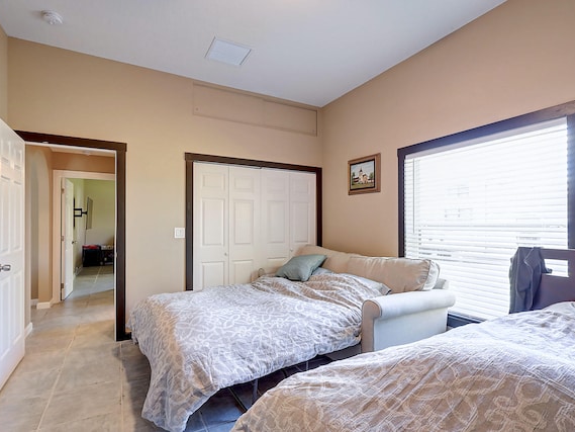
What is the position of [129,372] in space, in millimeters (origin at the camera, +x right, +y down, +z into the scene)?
(-1302, 1294, 2547)

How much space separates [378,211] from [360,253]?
1.88 feet

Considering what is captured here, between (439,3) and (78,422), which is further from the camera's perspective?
(439,3)

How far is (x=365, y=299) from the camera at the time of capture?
2.60 m

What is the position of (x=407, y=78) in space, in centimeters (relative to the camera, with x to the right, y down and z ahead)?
(124, -141, 322)

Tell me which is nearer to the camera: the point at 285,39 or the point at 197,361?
the point at 197,361

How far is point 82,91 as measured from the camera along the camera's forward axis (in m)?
3.12

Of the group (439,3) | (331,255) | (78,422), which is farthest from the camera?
(331,255)

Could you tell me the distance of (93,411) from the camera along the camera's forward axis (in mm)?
2020

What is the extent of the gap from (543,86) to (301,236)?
116 inches

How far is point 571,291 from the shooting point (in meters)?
2.00

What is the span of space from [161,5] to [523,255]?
3291mm

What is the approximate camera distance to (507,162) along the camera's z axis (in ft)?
8.15

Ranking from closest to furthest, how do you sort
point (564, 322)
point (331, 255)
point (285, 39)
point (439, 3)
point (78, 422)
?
1. point (564, 322)
2. point (78, 422)
3. point (439, 3)
4. point (285, 39)
5. point (331, 255)

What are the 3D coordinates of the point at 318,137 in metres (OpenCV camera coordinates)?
(0.45, -1.14, 4.52)

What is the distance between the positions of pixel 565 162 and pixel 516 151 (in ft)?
1.09

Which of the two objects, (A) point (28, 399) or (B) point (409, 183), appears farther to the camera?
(B) point (409, 183)

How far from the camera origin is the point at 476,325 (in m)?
1.63

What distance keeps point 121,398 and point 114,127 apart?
8.37 ft

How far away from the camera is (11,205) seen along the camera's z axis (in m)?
2.49

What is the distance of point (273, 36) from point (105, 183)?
859 centimetres

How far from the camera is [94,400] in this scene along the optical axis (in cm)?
215

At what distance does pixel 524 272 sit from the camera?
220 cm
